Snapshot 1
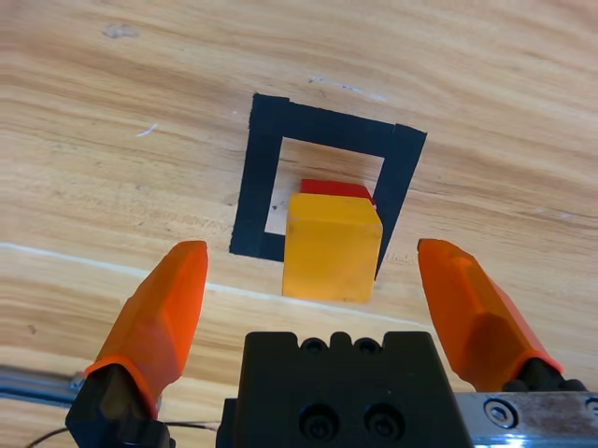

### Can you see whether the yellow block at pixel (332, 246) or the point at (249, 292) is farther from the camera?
The point at (249, 292)

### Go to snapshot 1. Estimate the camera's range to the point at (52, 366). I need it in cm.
29 centimetres

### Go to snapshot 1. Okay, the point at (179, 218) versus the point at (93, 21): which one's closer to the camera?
The point at (93, 21)

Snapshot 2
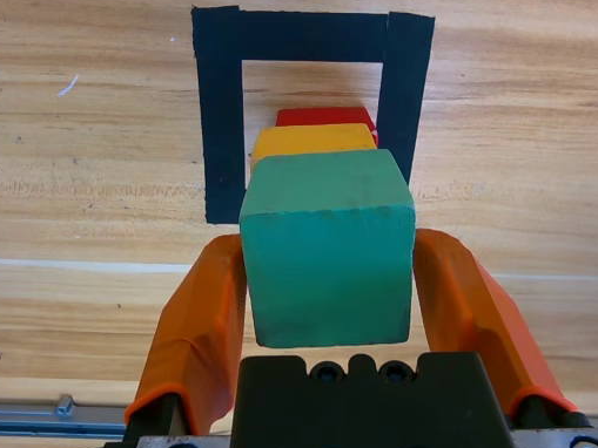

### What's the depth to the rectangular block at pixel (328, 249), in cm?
11 centimetres

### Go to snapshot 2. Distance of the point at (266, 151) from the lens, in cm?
16 centimetres

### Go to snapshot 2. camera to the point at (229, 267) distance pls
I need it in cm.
12 centimetres

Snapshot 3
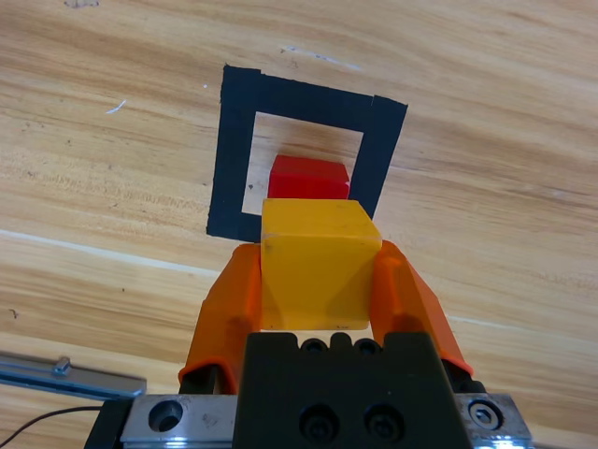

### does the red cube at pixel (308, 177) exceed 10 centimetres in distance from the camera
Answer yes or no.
Yes

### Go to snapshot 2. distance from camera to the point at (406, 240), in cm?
11 centimetres

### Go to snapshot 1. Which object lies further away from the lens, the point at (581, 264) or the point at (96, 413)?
The point at (581, 264)

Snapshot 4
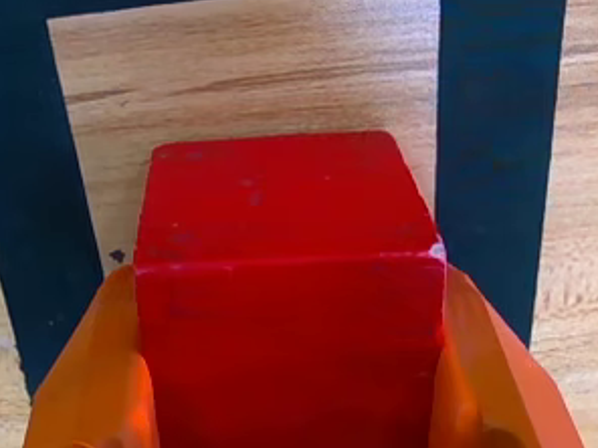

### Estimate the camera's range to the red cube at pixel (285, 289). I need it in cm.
10 centimetres

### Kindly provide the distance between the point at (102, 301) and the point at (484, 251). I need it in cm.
7 centimetres

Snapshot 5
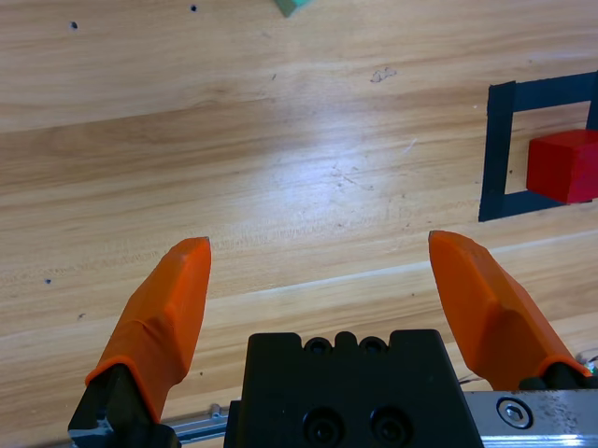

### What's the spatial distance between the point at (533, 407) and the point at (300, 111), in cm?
21 centimetres

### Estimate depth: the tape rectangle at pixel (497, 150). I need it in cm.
27 centimetres

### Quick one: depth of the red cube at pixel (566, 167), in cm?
25 centimetres

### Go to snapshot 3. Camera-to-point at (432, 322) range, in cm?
10 centimetres

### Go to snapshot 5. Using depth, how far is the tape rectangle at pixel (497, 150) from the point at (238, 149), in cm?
19 centimetres

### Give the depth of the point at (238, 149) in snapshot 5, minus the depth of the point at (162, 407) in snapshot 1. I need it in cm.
-6 centimetres

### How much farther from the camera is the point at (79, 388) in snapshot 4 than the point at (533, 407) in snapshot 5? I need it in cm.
4 centimetres

